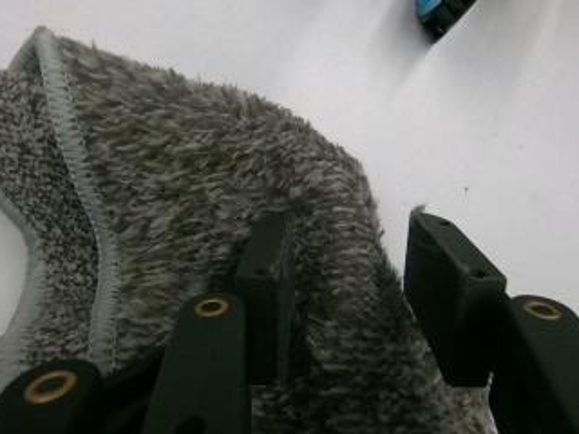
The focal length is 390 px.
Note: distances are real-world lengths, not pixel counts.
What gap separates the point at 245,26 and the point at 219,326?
0.158 meters

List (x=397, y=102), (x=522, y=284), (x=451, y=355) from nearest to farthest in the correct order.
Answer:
(x=451, y=355)
(x=522, y=284)
(x=397, y=102)

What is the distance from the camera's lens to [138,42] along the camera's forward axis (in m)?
0.172

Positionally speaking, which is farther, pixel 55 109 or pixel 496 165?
pixel 496 165

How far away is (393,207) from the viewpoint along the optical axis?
6.38 inches

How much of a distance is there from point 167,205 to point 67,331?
1.41 inches

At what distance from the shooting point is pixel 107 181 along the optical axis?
0.096 m

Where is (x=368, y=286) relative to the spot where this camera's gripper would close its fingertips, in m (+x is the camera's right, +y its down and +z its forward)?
(0.000, 0.009, -0.023)

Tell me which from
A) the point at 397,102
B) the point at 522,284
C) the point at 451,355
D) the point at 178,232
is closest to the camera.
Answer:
the point at 451,355

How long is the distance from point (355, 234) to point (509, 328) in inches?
1.54

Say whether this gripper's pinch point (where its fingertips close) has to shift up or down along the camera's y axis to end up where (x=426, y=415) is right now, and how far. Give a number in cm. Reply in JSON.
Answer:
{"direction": "down", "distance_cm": 3.3}

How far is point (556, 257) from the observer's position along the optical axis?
0.164 m

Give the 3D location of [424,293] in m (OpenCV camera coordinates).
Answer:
(0.031, 0.018, 0.089)

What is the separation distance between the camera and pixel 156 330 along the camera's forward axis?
9.3 centimetres

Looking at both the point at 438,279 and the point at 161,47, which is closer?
the point at 438,279

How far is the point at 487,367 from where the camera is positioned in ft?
0.241

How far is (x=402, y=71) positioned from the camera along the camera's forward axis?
0.186 meters

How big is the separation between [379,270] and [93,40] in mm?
155

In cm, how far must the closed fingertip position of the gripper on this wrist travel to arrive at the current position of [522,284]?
9.5

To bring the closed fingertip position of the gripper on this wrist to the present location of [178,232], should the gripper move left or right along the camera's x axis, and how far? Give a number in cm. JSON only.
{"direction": "left", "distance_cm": 4.4}

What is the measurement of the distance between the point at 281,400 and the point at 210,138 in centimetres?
6.4

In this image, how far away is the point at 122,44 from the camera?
0.559 feet

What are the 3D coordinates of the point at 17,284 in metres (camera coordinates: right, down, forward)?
(-0.090, 0.023, 0.136)

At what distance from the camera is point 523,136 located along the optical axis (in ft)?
0.602

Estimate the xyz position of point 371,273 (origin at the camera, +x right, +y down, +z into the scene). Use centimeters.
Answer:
(1.9, 1.3, 9.0)

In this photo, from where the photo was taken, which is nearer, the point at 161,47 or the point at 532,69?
the point at 161,47

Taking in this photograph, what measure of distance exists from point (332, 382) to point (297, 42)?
0.506 feet
